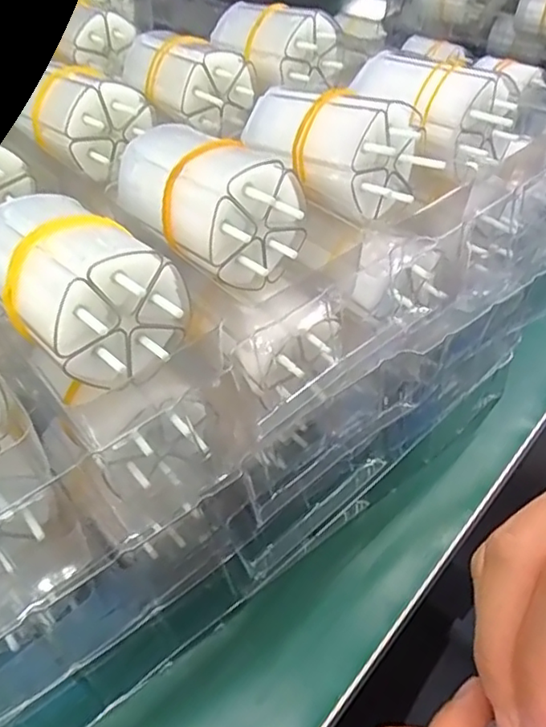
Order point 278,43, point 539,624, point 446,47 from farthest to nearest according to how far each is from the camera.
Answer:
point 446,47
point 278,43
point 539,624

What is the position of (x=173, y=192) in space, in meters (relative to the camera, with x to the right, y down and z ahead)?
(-0.030, -0.052, 0.176)

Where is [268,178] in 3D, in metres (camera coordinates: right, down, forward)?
(-0.001, -0.054, 0.171)

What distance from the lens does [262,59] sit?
26.8 centimetres

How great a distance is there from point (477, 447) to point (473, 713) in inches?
6.27

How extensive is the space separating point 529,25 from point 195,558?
0.592 metres

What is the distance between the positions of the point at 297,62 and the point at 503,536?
220 millimetres

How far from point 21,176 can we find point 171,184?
7.1 centimetres

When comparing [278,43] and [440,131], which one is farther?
[278,43]

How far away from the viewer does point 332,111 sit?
0.196 metres

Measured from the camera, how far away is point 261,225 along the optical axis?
0.579 ft

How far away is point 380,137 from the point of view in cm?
18.9

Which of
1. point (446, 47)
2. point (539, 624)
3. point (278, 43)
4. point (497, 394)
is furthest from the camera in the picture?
point (446, 47)

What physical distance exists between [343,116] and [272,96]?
0.035 metres

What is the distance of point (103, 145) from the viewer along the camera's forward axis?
0.227 meters

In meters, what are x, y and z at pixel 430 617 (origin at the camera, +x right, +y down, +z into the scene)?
(0.096, 0.155, 0.357)

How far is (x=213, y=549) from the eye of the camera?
19.7 cm

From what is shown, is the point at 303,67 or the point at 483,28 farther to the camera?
the point at 483,28

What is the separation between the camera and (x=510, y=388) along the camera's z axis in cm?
31.3

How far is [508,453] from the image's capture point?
0.293 metres

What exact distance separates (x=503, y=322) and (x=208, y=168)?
0.134 m

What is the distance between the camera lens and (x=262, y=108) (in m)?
0.217
